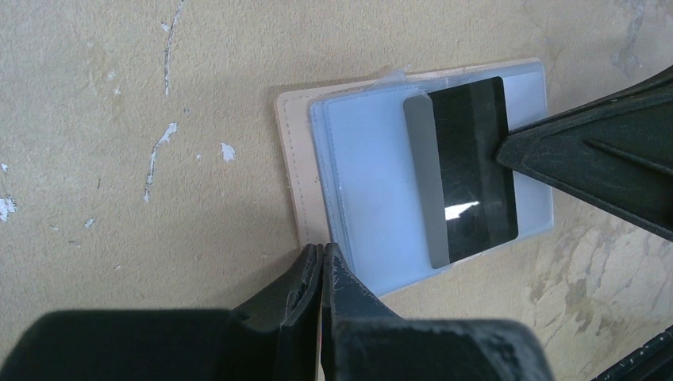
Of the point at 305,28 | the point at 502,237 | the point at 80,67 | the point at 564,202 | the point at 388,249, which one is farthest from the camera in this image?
the point at 564,202

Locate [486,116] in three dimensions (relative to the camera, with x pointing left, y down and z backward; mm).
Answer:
(-71, -38, -167)

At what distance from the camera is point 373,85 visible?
0.500 feet

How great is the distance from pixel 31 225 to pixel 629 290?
38.4 centimetres

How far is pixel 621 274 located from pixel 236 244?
299 millimetres

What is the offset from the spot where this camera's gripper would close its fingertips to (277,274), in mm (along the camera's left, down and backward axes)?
(20, 10, -1)

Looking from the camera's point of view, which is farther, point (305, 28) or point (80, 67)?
point (305, 28)

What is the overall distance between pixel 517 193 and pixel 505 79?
0.196ft

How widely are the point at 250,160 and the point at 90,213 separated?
5.8cm

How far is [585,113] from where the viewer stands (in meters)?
0.14

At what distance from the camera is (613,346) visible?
280mm

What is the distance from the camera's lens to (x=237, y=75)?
131 millimetres

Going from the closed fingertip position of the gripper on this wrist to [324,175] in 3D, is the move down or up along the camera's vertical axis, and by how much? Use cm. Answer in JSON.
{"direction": "up", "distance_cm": 3.3}

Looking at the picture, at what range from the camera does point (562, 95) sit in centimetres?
20.9

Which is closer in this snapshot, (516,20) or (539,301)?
(516,20)

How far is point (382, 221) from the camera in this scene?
0.517ft

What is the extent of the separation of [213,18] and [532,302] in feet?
0.80

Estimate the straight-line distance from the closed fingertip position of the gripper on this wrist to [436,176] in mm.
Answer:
64

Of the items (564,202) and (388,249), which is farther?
(564,202)

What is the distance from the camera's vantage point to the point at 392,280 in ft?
0.54

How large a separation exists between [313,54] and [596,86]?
197 mm

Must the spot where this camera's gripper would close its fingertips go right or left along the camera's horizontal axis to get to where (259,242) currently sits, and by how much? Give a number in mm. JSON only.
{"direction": "left", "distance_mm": 27}

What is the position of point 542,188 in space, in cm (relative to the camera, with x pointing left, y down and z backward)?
(-11.3, -0.3, -19.1)

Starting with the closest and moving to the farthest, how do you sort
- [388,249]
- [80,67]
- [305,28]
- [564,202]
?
[80,67], [305,28], [388,249], [564,202]

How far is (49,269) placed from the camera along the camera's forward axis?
0.376ft

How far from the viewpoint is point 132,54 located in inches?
4.55

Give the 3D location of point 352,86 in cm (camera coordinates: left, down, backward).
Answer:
(-0.5, -4.7, -14.9)
